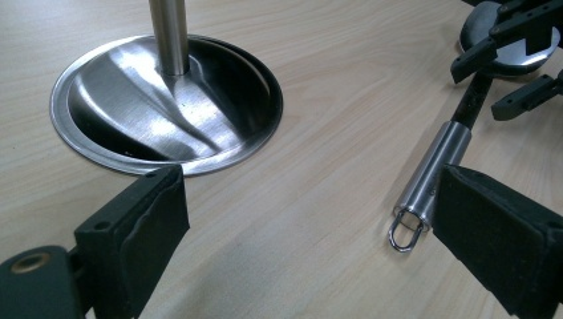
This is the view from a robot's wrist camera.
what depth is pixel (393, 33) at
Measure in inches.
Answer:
13.1 inches
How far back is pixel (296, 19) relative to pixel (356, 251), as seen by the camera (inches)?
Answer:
6.1 inches
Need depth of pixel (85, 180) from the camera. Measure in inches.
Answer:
5.9 inches
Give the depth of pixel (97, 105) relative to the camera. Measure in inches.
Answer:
6.9 inches
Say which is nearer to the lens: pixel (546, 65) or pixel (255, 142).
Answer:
pixel (255, 142)
